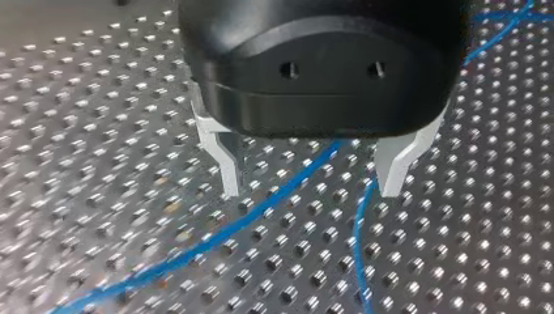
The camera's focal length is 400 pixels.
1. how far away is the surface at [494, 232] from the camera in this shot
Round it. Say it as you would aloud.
twenty-seven centimetres
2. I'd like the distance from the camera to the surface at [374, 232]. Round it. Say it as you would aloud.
twenty-five centimetres
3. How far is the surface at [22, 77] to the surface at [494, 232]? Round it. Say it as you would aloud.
thirty-three centimetres
